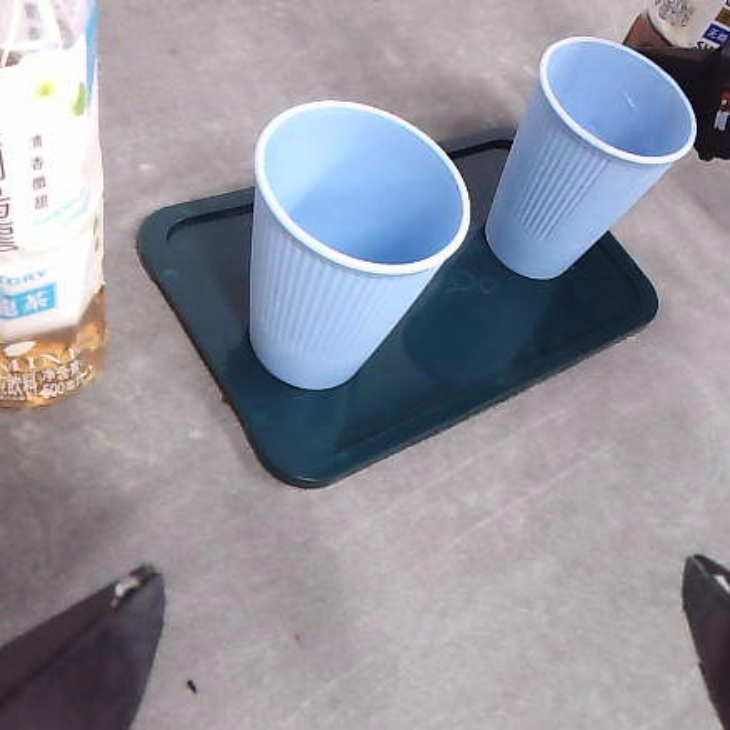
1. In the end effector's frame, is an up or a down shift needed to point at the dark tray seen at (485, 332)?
Go down.
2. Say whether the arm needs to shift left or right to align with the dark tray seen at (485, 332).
The dark tray seen at (485, 332)? right.
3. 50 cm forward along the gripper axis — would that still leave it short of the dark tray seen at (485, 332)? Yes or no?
no
